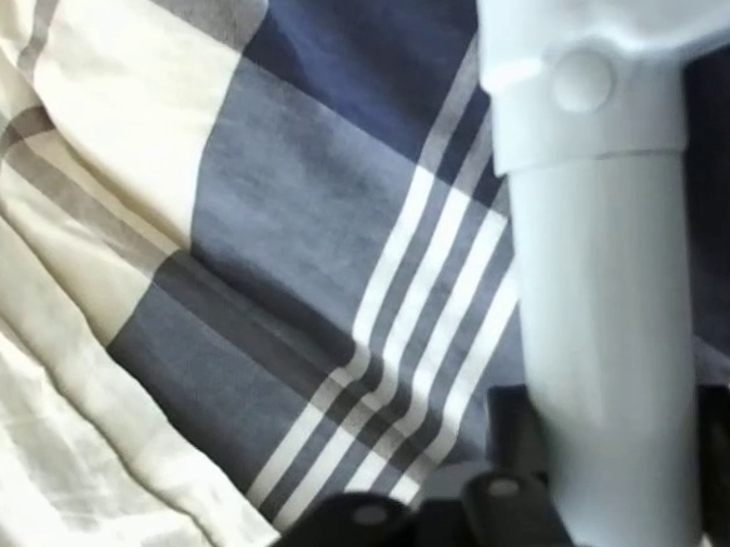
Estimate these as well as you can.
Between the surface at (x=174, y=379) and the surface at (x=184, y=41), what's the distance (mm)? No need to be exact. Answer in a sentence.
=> The distance from the surface at (x=174, y=379) to the surface at (x=184, y=41) is 97 millimeters.
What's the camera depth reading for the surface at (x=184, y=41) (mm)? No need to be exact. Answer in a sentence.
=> From the viewpoint of this photo, the surface at (x=184, y=41) is 273 millimeters away.
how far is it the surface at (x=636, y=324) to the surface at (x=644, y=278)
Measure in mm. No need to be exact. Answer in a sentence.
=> The surface at (x=644, y=278) lies at a distance from the surface at (x=636, y=324) of about 8 millimeters.
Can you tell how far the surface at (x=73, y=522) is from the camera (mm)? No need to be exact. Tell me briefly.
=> The camera depth at the surface at (x=73, y=522) is 265 millimeters.
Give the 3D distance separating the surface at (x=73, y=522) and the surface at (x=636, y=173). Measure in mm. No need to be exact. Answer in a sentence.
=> The vector from the surface at (x=73, y=522) to the surface at (x=636, y=173) has a length of 193 millimeters.
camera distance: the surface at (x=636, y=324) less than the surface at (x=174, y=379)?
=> Yes
